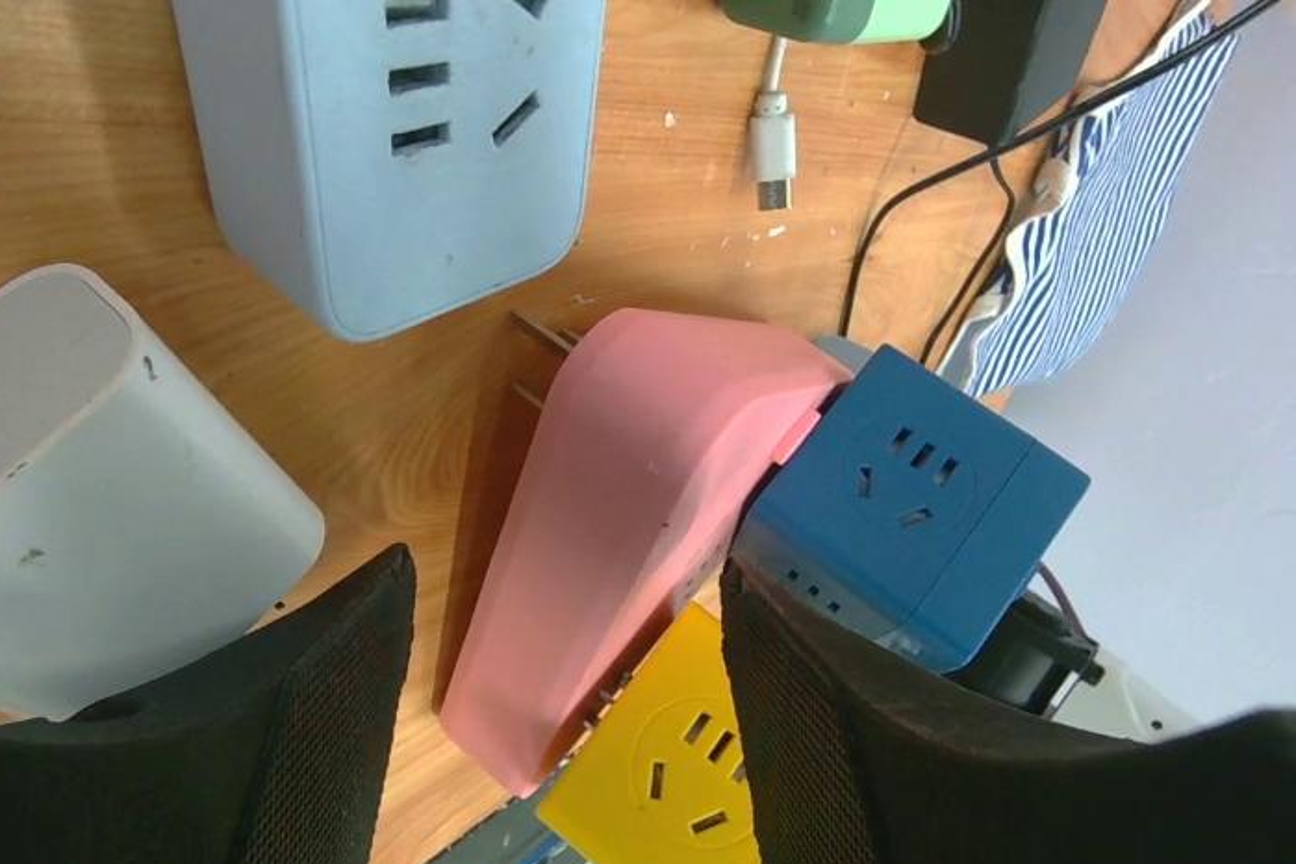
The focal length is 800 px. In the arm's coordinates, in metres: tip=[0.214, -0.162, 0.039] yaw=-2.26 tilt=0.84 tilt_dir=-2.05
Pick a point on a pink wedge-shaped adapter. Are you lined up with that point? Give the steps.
Pink wedge-shaped adapter: pixel (688, 393)
Going straight down, the gripper lands at: (563, 551)
Offset right in the image ≈ 0.019 m
Offset up in the image ≈ 0.032 m
Image right, in the arm's axes = (cos(yaw), sin(yaw)) = (cos(-2.26), sin(-2.26)) = (-0.636, -0.772)
Image up, in the arm's axes = (-sin(yaw), cos(yaw)) = (0.772, -0.636)
Move = offset right × image right + offset up × image up = 0.019 × (-0.636, -0.772) + 0.032 × (0.772, -0.636) = (0.013, -0.035) m
Goal = tip + move = (0.214, -0.162) + (0.013, -0.035) = (0.227, -0.197) m
Length of the move = √(0.013² + (-0.035)²) = 0.037 m
Lined up (within 0.02 m)? 0.037 ≥ 0.02, so no
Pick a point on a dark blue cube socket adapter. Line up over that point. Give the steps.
Dark blue cube socket adapter: pixel (911, 510)
Going straight down, the gripper lands at: (563, 551)
Offset right in the image ≈ 0.080 m
Offset up in the image ≈ -0.022 m, ignoring height (the point only appears above the landing spot because of the viewpoint)
Image right, in the arm's axes = (cos(yaw), sin(yaw)) = (cos(-2.26), sin(-2.26)) = (-0.636, -0.772)
Image up, in the arm's axes = (-sin(yaw), cos(yaw)) = (0.772, -0.636)
Move = offset right × image right + offset up × image up = 0.080 × (-0.636, -0.772) + (-0.022) × (0.772, -0.636) = (-0.068, -0.048) m
Goal = tip + move = (0.214, -0.162) + (-0.068, -0.048) = (0.146, -0.210) m
Length of the move = √((-0.068)² + (-0.048)²) = 0.083 m
Lined up to begin with (within 0.02 m)? 0.083 ≥ 0.02, so no
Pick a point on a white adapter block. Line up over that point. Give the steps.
White adapter block: pixel (43, 529)
Going straight down, the gripper lands at: (563, 551)
Offset right in the image ≈ -0.069 m
Offset up in the image ≈ 0.054 m
Image right, in the arm's axes = (cos(yaw), sin(yaw)) = (cos(-2.26), sin(-2.26)) = (-0.636, -0.772)
Image up, in the arm's axes = (-sin(yaw), cos(yaw)) = (0.772, -0.636)
Move = offset right × image right + offset up × image up = -0.069 × (-0.636, -0.772) + 0.054 × (0.772, -0.636) = (0.086, 0.019) m
Goal = tip + move = (0.214, -0.162) + (0.086, 0.019) = (0.300, -0.143) m
Length of the move = √(0.086² + 0.019²) = 0.088 m
Lined up to begin with (within 0.02 m)? 0.088 ≥ 0.02, so no
